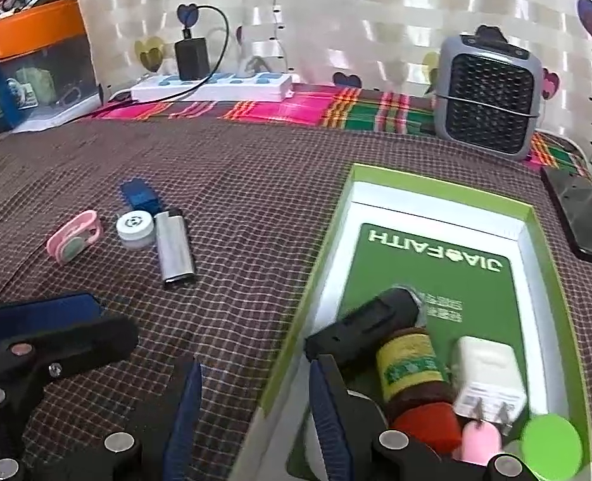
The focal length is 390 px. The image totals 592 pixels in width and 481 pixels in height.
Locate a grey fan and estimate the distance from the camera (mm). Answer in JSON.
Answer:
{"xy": [489, 98], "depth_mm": 356}

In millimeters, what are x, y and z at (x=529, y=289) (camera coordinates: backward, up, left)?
(-233, -30, -163)

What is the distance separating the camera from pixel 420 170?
36.7 cm

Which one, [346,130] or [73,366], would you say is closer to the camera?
[73,366]

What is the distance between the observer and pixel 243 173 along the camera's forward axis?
0.354 meters

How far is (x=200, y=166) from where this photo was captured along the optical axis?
36.4cm

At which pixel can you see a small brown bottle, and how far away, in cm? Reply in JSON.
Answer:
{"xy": [413, 370], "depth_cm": 15.3}

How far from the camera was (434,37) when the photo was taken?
19.23 inches

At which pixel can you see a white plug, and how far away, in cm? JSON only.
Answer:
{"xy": [485, 370], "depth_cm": 15.4}

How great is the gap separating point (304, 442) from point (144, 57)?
0.708 m

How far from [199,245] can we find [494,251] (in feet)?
0.714

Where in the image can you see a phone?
(587, 218)

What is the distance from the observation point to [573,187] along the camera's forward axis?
1.117 feet

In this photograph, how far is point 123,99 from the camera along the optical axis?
59.8 cm

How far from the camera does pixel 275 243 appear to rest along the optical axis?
10.63 inches

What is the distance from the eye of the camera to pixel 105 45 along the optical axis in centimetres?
58.1

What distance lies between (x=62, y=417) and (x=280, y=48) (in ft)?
1.906

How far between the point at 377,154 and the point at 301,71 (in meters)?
0.286

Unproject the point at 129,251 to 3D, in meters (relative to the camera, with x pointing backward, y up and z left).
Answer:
(-0.265, -0.007, 0.120)

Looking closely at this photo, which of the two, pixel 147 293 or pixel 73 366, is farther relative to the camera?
pixel 147 293

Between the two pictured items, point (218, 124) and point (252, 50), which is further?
point (252, 50)

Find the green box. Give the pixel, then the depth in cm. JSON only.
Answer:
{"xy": [555, 292], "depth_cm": 19.4}

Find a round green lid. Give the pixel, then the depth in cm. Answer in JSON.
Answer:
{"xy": [552, 446], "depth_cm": 11.7}
